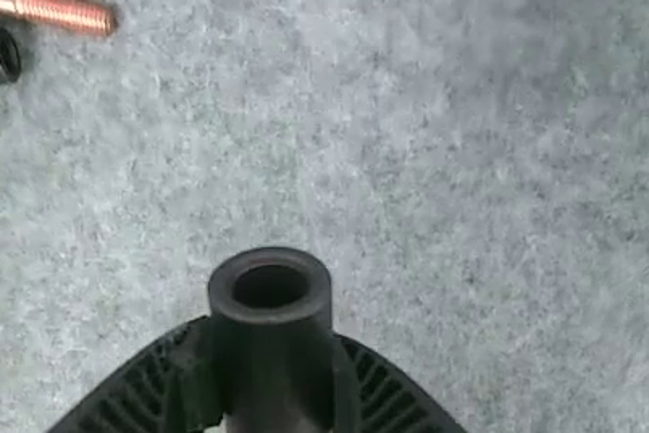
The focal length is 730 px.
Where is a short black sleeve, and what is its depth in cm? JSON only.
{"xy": [270, 407], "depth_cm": 12.2}
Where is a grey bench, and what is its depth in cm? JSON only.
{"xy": [591, 84], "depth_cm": 24.4}
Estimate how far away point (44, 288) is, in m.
0.26
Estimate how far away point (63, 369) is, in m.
0.26
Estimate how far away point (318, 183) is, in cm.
25.0
